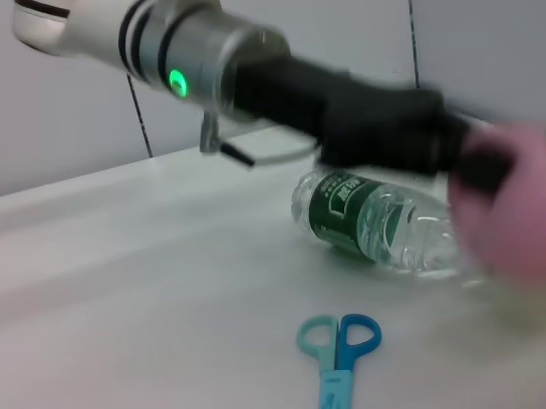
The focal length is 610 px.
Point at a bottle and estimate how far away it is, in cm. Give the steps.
Location: (391, 224)
Edges: (369, 258), (393, 185)
Size in the image = √((393 − 369)² + (258 − 185)²) = 77 px
True size ≈ 5.7 cm
Distance from the camera = focal length × true size ÷ size in the image = 610 × 5.7 ÷ 77 = 45.2 cm
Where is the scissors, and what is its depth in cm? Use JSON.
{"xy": [337, 356], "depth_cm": 37.2}
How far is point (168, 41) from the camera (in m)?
0.38
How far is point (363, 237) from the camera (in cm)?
43.5
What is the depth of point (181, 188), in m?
0.69
